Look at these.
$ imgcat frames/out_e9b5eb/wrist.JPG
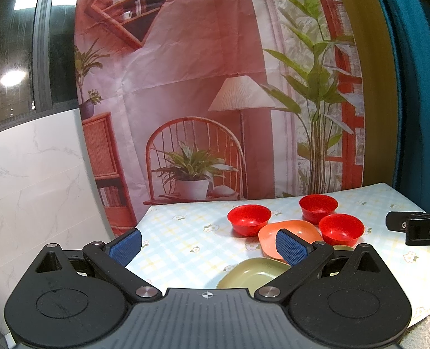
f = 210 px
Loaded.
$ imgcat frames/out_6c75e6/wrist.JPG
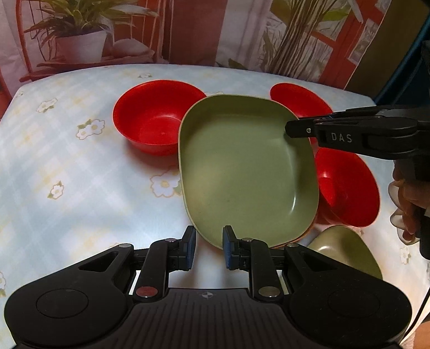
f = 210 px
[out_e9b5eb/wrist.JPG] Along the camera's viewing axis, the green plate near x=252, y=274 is 36.9 cm out.
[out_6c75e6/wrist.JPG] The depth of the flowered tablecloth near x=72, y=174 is 20.2 cm.
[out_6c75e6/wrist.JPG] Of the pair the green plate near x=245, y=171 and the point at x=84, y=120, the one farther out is the point at x=84, y=120.
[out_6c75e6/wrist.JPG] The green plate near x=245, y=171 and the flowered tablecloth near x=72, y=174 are 19.2 cm apart.
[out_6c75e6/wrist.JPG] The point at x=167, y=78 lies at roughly 32.0 cm from the camera.
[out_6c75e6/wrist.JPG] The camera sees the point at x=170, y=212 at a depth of 20.2 cm.
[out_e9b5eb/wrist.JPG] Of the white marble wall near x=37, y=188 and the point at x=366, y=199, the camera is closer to the point at x=366, y=199.
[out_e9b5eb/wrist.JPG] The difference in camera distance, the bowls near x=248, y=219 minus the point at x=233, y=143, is -16.5 cm.
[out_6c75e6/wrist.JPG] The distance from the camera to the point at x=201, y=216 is 16.5 cm.
